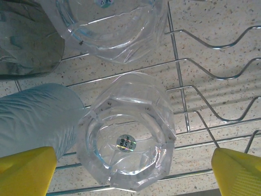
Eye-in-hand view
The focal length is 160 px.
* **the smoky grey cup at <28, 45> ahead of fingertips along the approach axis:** 6 centimetres
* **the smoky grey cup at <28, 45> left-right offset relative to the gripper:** 8 centimetres left
